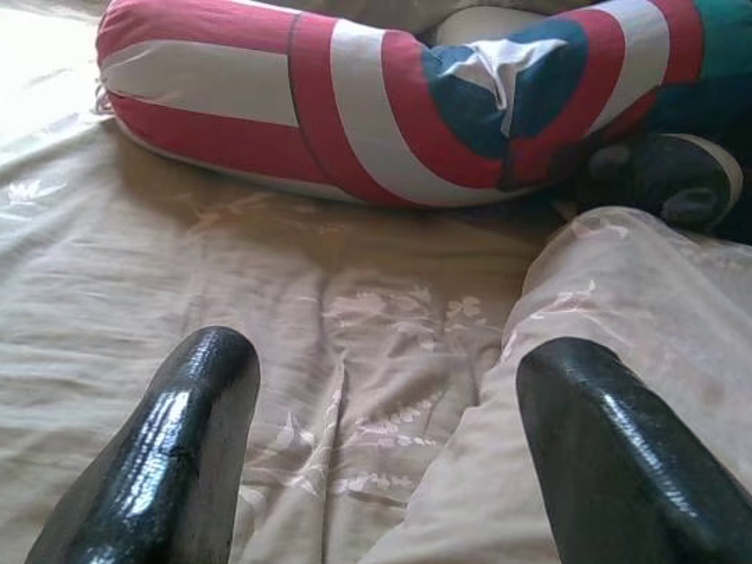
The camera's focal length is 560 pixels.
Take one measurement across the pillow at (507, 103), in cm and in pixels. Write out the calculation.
Actual span ≈ 80.4 cm
Endpoints: (112, 103), (748, 103)
Span in the image = 748 − 112 = 636 px
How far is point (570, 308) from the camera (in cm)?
50.4
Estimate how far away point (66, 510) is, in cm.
6.1
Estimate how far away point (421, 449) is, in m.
0.463
